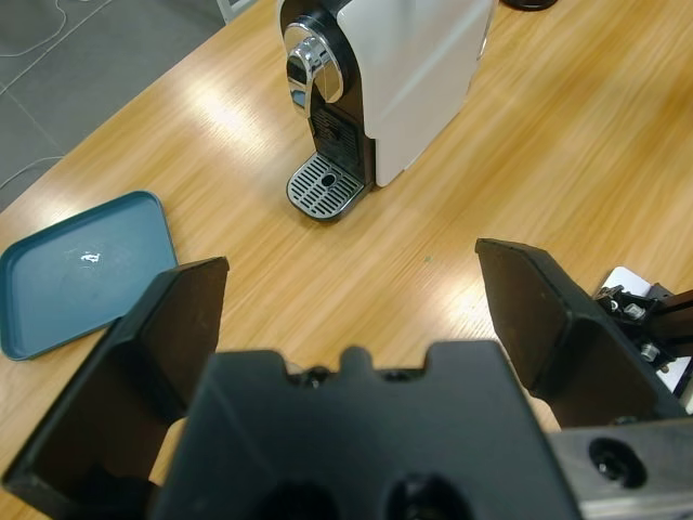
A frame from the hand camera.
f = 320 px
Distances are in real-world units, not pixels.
Measured point to point, the point at (x=120, y=411) and the point at (x=292, y=51) are 278 millimetres apart.
The distance separating the point at (x=34, y=195) and the point at (x=213, y=251) is roughly 309 millimetres.
Looking at the point at (x=577, y=125) and the point at (x=292, y=51), what sits nearer the lens is the point at (x=292, y=51).
Measured point to point, the point at (x=636, y=478) and the point at (x=577, y=125) are 525 millimetres apart.
